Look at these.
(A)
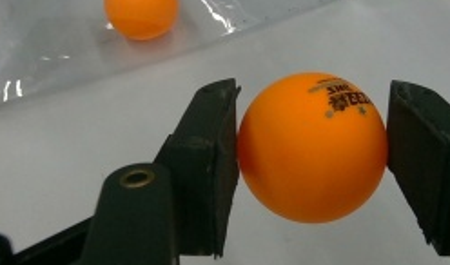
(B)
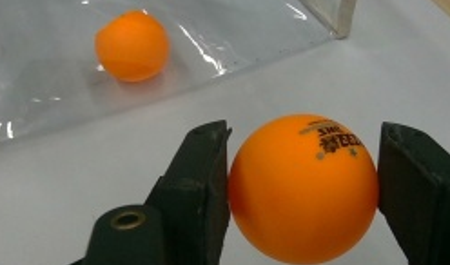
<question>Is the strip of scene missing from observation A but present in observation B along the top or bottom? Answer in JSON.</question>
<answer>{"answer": "top"}</answer>
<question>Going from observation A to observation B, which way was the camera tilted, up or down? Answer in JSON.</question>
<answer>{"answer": "up"}</answer>
